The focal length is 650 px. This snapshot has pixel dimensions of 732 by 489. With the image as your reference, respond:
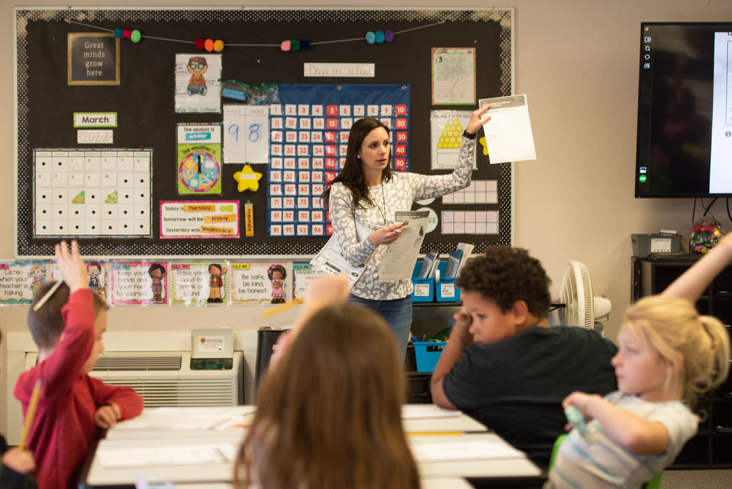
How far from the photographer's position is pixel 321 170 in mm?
3577

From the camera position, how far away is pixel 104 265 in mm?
3553

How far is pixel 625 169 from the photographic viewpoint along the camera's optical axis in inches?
144

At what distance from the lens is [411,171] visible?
11.8 ft

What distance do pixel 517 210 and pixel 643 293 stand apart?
0.79 meters

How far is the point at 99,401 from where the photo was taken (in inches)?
65.0

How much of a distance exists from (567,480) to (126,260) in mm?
2852

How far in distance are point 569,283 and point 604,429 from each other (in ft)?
6.70

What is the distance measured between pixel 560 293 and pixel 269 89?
6.25 ft

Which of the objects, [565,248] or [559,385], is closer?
[559,385]

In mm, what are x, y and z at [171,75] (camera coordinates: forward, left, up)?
(3526, 1064, 922)

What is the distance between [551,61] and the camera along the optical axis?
3602 millimetres

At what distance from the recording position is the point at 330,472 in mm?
908

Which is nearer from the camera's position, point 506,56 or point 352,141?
point 352,141

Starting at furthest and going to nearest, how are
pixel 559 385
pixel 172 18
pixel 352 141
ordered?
pixel 172 18, pixel 352 141, pixel 559 385

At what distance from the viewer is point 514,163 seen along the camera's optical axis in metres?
3.60

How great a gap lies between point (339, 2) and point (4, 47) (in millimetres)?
1835

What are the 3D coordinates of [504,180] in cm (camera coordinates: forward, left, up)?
(360, -77, 36)

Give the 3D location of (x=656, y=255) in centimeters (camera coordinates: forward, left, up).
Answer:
(334, -150, -6)

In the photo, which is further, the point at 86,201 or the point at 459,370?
the point at 86,201

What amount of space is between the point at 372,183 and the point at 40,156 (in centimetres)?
192

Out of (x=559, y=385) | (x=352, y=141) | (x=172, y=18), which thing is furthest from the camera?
(x=172, y=18)

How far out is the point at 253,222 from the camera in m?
3.56
